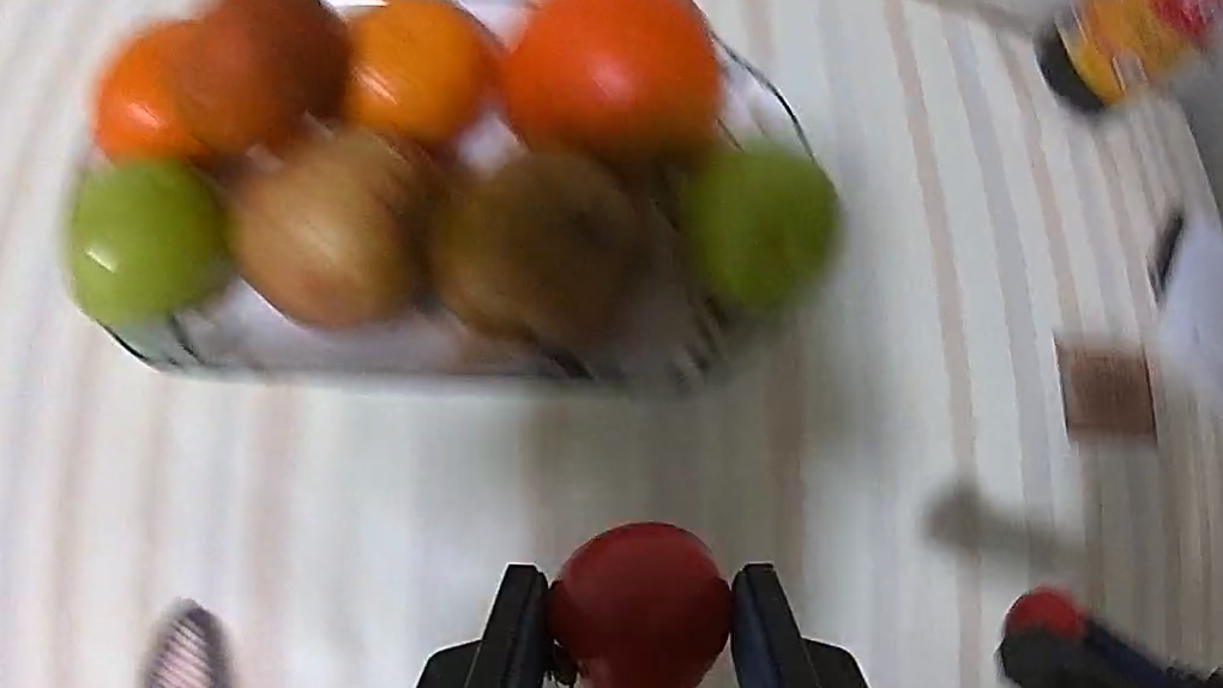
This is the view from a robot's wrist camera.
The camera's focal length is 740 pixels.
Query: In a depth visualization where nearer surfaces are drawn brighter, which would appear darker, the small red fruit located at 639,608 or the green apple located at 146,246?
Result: The green apple.
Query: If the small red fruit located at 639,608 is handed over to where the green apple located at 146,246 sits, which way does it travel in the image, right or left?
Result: Left.
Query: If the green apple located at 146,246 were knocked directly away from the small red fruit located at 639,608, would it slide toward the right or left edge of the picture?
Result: Left.
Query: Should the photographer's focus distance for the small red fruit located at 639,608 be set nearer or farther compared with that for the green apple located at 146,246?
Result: Nearer.
